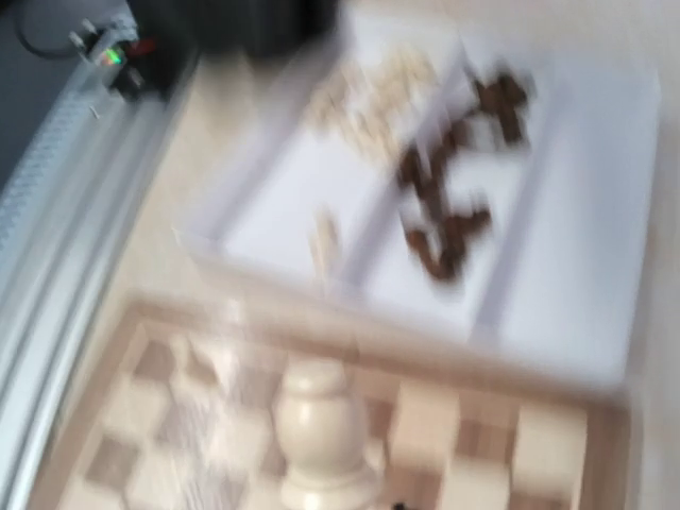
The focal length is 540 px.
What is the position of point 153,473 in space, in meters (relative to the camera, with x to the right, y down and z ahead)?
(-0.091, 0.109, 0.252)

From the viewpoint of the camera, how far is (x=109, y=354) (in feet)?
0.965

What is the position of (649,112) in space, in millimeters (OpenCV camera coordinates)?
(251, -115, 389)

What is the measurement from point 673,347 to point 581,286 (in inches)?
2.57

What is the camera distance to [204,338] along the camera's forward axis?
0.963 ft

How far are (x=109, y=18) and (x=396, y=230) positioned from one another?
440 millimetres

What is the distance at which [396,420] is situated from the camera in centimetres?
25.6

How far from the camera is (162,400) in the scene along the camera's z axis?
10.82 inches

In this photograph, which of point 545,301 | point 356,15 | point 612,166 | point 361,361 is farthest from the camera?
point 356,15

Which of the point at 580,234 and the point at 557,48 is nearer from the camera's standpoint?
the point at 580,234

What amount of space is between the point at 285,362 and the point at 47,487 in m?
0.144

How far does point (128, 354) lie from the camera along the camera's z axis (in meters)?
0.293

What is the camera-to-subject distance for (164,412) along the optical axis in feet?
0.888

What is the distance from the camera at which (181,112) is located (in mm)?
448

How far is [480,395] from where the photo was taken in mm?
257

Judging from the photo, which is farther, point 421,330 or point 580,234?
point 580,234

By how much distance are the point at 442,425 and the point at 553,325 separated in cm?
9.7

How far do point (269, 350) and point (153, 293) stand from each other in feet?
0.347

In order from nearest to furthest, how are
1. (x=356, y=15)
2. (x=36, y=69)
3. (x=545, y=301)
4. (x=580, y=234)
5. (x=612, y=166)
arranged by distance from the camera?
1. (x=545, y=301)
2. (x=580, y=234)
3. (x=612, y=166)
4. (x=356, y=15)
5. (x=36, y=69)

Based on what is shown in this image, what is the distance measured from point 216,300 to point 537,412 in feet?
0.654

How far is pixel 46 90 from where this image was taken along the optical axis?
0.493 meters

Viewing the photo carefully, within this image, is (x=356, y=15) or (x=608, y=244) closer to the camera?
(x=608, y=244)

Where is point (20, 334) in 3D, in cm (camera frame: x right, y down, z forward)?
(-21.4, 5.4, 33.7)
